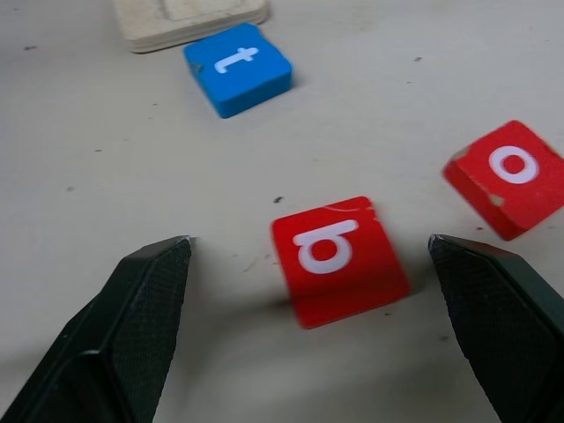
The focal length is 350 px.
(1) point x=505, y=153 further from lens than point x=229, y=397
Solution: Yes.
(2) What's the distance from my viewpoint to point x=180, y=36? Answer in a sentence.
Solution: The distance from the camera to point x=180, y=36 is 135 millimeters.
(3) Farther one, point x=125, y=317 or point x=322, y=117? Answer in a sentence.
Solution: Between point x=322, y=117 and point x=125, y=317, the one that lies farther from the camera is point x=322, y=117.
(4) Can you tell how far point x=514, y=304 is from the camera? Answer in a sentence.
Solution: The camera is separated from point x=514, y=304 by 65 millimeters.
